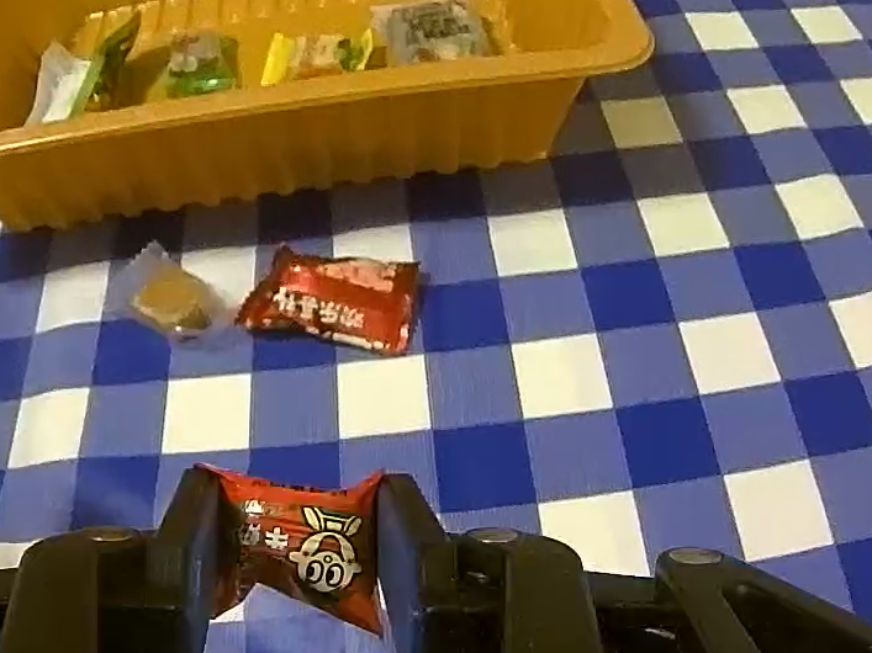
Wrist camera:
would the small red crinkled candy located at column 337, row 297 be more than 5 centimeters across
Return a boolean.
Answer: False
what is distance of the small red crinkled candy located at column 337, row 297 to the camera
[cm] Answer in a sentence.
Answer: The small red crinkled candy located at column 337, row 297 is at a depth of 29.3 centimeters.
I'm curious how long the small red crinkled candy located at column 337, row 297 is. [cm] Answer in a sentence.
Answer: At its longest, the small red crinkled candy located at column 337, row 297 measures roughly 5.2 centimeters.
